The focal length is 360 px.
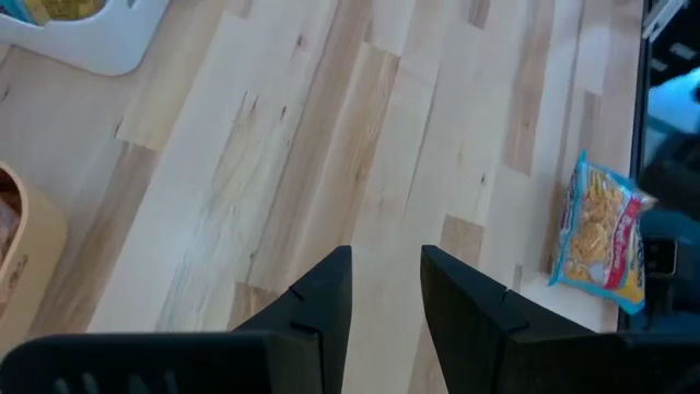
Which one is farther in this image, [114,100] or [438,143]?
[438,143]

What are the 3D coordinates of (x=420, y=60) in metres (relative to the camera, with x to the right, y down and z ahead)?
(0.073, -0.150, 0.379)

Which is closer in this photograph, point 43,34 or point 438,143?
point 43,34

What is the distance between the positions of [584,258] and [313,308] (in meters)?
0.368

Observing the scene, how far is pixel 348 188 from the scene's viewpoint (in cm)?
33.3

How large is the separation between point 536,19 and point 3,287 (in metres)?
0.557

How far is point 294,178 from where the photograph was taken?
320 mm

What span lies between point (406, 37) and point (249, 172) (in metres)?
0.221

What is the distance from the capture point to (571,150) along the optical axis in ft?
1.370

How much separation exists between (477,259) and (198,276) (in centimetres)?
26.1

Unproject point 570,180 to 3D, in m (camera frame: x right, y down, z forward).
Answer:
(0.253, -0.024, 0.409)

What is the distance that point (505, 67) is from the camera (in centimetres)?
41.1

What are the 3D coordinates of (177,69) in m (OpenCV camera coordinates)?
(-0.154, -0.115, 0.308)

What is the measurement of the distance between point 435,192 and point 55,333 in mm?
332

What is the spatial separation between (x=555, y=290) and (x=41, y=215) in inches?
17.64

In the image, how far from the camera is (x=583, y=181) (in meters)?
0.363

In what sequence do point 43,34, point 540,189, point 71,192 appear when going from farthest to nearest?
point 540,189 > point 71,192 > point 43,34

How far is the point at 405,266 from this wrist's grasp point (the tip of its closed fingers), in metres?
0.233

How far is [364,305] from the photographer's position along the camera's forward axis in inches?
12.50

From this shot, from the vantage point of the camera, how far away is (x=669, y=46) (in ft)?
1.977

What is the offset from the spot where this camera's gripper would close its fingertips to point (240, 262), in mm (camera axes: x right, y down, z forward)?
(-104, 32, 185)

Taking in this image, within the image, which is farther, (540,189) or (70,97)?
(540,189)

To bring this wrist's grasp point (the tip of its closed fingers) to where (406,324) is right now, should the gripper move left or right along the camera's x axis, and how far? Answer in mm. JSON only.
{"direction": "right", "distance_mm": 39}

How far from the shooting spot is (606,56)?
0.462 meters

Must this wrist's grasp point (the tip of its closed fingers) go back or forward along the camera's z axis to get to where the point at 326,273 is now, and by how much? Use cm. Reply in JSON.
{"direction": "back", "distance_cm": 2.6}

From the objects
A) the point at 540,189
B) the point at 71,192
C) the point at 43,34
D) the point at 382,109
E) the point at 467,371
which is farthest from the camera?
the point at 540,189

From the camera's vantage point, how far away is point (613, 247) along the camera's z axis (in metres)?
0.349
